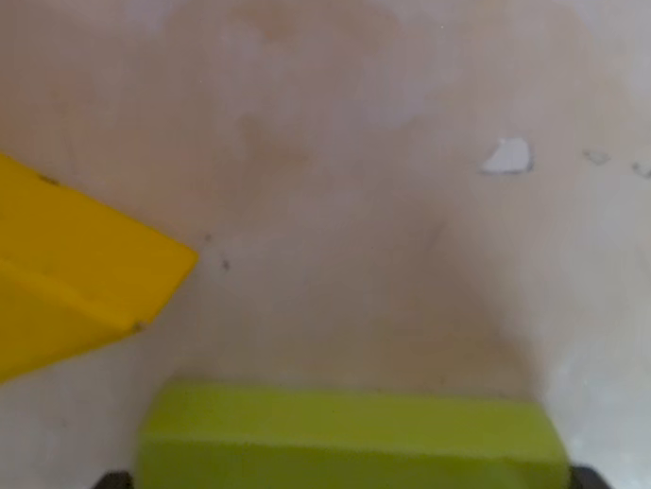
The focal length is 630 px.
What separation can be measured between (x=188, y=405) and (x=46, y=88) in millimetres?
49

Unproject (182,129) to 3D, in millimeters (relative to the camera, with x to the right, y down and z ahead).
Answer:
(-21, -17, 96)

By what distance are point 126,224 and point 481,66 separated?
0.187 ft

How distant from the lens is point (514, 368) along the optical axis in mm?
103

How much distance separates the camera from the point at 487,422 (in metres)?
0.099

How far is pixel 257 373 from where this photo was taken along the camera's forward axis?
10.5 cm

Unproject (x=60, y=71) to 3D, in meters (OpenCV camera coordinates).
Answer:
(-0.040, -0.025, 0.094)

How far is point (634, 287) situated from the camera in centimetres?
9.9

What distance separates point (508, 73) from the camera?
0.301ft

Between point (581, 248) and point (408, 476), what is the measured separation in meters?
0.040

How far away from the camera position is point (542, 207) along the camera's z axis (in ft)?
0.317

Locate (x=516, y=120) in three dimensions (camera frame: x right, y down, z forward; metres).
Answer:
(0.029, -0.018, 0.094)

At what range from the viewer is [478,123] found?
9.4 centimetres

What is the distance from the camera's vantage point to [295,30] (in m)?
0.091

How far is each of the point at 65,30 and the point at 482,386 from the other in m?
0.082

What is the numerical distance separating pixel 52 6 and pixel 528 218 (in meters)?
0.077

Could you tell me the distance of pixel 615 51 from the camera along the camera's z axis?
0.090m
